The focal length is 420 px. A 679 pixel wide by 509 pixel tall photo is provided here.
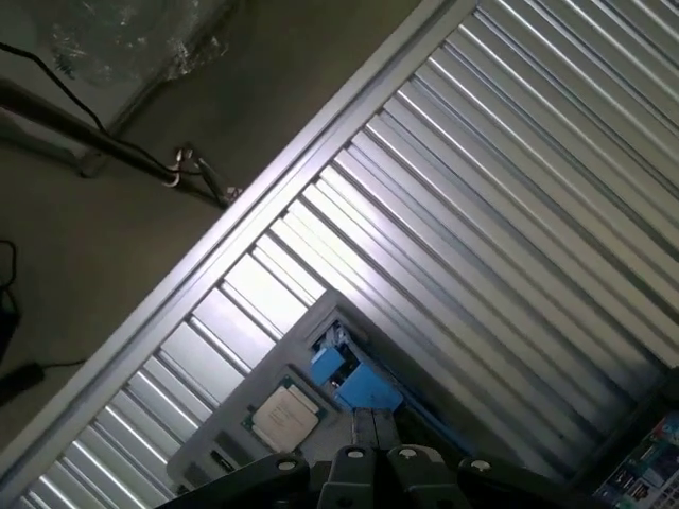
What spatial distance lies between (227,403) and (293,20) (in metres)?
1.187

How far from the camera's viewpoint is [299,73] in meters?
1.191

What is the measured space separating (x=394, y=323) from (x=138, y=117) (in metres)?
1.151

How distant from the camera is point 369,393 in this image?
0.187 metres

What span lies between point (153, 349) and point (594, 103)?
42.9cm

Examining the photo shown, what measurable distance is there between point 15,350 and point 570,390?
1409 millimetres

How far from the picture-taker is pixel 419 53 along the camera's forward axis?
357 millimetres

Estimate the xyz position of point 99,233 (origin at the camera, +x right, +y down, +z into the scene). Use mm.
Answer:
(-695, -74, 1202)

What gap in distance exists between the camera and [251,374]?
341 mm

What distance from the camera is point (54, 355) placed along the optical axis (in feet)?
3.881

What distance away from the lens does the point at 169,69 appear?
1.103 meters

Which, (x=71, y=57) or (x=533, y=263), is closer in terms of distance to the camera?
(x=533, y=263)

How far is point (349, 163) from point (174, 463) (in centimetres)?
28.6

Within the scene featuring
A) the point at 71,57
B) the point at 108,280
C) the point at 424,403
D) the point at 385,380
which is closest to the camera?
the point at 385,380

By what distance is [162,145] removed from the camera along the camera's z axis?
119.0 cm

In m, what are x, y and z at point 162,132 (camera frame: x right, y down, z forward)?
(-0.505, -0.366, 1.191)

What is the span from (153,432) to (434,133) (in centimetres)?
34.6

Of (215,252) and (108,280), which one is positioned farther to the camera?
(108,280)

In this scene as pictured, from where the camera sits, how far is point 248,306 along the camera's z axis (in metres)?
0.350

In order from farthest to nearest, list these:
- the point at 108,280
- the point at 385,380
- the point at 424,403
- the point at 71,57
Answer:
the point at 108,280
the point at 71,57
the point at 424,403
the point at 385,380

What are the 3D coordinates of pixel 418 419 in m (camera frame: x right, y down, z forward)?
(0.037, 0.074, 0.193)

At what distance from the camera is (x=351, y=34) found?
1198mm

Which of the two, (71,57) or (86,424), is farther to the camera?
(71,57)
